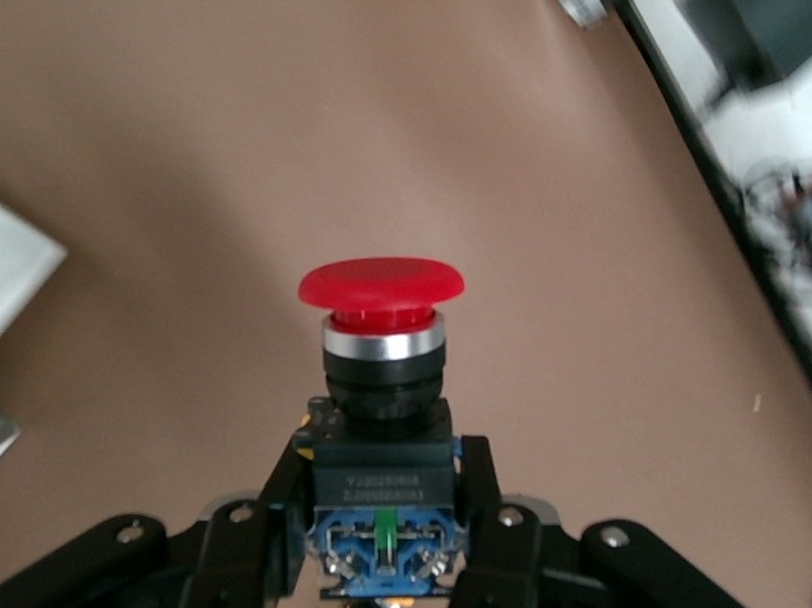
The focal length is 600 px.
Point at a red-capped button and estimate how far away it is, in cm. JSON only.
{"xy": [376, 294], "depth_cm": 12.7}
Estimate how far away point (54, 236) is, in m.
0.446
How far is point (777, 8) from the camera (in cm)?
50.2
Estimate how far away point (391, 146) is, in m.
0.496
